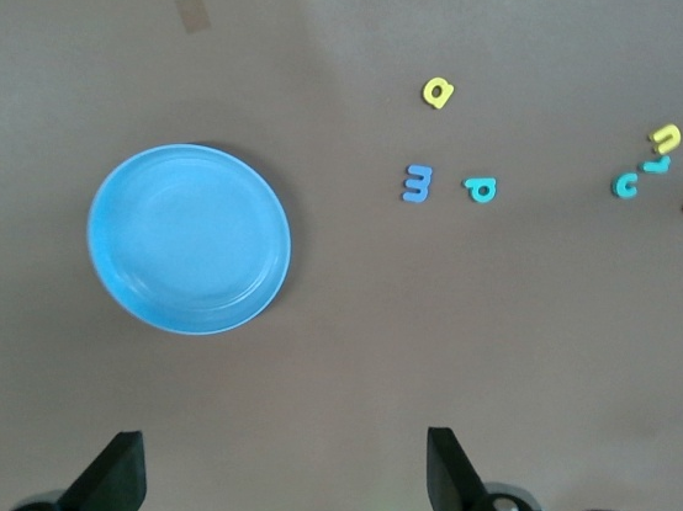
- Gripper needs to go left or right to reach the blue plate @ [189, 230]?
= left
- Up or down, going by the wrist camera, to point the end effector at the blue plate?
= up
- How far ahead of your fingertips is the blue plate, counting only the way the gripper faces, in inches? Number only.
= 12.9
